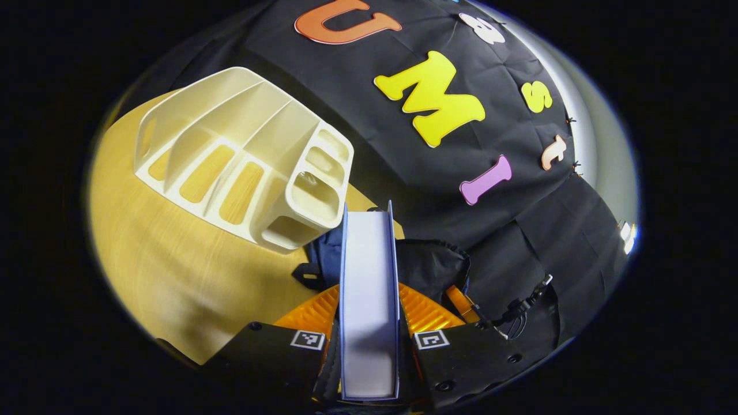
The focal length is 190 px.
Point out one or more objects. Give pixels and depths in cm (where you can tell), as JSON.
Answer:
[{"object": "dark blue schoolbag", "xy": [429, 265]}, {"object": "book", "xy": [369, 288], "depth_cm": 11.0}, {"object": "wooden table", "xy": [167, 265]}, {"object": "cream bookshelf", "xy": [242, 167], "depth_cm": 32.3}]

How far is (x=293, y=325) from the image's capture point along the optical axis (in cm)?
7.6

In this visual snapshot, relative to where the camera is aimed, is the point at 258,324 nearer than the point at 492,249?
Yes

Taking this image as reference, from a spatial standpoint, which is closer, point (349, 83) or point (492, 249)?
point (349, 83)

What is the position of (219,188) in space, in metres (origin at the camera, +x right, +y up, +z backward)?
(-0.282, 0.046, -0.260)

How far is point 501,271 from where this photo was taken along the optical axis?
0.753 metres

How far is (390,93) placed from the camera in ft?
1.505

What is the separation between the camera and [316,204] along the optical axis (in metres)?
0.274

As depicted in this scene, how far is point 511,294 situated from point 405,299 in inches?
49.18

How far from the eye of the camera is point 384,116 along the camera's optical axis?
1.690 feet

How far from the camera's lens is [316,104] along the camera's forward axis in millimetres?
449

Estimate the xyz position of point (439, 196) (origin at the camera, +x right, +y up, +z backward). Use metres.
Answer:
(0.304, 0.066, -0.748)

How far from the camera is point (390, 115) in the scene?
0.515m

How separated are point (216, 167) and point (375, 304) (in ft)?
1.280

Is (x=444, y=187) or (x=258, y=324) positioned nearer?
(x=258, y=324)

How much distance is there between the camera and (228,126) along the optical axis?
10.55 inches

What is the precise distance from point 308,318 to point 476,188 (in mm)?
782

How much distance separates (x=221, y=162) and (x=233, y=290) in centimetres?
28.4
